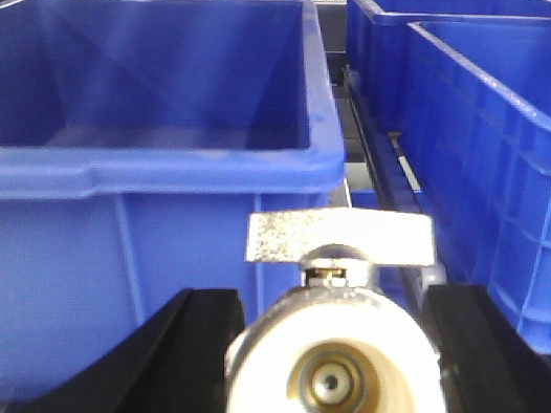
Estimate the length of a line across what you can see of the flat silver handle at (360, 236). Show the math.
Physical size ≈ 3.8 cm
Endpoints: (248, 233), (434, 238)
Apparent size = √((434 − 248)² + (238 − 233)²) = 186 px
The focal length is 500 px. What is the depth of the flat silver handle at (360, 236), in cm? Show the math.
Distance from the camera = focal length × physical size ÷ apparent size = 500 × 3.8 ÷ 186 = 10.2 cm
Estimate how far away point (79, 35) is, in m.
0.63
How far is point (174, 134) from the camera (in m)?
0.67
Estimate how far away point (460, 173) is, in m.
0.45
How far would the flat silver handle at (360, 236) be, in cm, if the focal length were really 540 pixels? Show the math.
Distance from the camera = focal length × physical size ÷ apparent size = 540 × 3.8 ÷ 186 = 11.0 cm
